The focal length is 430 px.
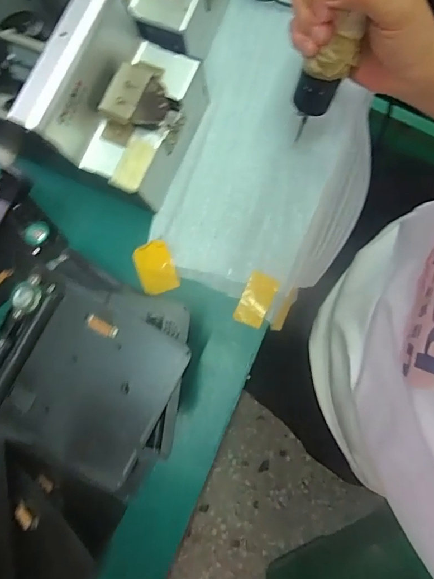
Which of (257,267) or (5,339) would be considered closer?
(5,339)

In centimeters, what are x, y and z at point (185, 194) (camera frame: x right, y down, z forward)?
(-3.1, -9.5, 41.0)

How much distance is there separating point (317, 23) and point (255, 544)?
3.757ft

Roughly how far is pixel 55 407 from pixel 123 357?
0.060 meters

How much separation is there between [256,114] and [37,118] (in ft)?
0.704

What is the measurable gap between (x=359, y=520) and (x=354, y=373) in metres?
0.798

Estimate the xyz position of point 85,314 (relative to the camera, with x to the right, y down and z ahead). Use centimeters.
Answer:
(-9.6, 1.5, 32.1)

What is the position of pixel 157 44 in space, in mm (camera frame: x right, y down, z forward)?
(-52, -215, 351)

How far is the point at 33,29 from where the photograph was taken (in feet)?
1.134

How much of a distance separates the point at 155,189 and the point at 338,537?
38.12 inches

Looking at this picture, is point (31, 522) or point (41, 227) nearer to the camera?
point (31, 522)

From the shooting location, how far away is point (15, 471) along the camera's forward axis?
14.92 inches

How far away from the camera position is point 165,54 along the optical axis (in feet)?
1.112

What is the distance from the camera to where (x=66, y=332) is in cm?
32.4

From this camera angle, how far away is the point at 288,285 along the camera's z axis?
0.407 m

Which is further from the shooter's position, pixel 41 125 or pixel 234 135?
pixel 234 135

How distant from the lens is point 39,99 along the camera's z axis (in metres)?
0.278

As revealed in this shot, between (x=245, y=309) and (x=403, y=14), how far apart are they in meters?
0.262

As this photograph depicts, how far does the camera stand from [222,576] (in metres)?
1.107

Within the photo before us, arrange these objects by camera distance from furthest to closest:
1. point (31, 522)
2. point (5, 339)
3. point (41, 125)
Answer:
point (31, 522) → point (5, 339) → point (41, 125)

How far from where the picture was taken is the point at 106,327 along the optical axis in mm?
316

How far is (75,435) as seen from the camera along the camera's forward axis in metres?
0.325

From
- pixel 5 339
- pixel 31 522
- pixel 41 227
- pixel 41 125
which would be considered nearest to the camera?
pixel 41 125
